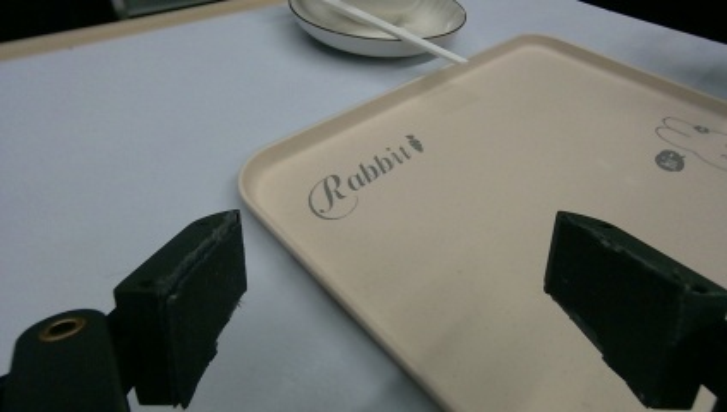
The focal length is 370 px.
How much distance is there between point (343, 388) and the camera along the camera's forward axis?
150mm

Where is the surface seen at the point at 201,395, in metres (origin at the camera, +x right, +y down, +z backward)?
(-0.063, 0.075, -0.144)

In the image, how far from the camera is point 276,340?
0.162 metres

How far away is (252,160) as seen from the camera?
0.747ft

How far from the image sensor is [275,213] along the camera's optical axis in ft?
0.693

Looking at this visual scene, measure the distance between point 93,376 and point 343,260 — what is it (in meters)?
0.145

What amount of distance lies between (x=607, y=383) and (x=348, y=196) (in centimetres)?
15.5

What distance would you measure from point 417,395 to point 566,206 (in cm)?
15.3

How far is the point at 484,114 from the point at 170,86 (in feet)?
0.848

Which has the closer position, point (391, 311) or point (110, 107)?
point (391, 311)

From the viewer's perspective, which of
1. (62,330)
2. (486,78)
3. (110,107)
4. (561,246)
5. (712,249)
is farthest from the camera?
(486,78)

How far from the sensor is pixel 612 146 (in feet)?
0.922

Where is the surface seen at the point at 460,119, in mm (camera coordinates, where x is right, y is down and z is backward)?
(78, -68, -293)

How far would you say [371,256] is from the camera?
19.5 cm

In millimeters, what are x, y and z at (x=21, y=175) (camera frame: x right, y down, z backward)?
(-205, -18, -222)

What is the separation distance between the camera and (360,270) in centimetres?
18.8

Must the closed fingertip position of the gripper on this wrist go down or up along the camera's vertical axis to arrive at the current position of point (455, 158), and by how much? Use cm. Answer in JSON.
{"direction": "up", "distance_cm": 3.9}

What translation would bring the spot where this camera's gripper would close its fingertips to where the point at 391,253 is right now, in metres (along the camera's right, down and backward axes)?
(0.005, 0.019, -0.085)

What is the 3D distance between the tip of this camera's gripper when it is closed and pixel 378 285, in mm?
78

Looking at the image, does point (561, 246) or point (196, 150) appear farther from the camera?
point (196, 150)

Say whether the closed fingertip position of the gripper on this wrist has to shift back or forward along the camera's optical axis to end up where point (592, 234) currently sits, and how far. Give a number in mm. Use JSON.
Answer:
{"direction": "back", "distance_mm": 31}

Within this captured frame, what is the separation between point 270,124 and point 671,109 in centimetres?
35.1

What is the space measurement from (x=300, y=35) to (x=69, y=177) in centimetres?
26.0

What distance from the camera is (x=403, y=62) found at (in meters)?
0.363

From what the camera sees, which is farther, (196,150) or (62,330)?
(196,150)

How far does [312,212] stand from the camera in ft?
0.701

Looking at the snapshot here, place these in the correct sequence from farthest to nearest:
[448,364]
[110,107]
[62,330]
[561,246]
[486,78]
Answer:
[486,78], [110,107], [448,364], [561,246], [62,330]
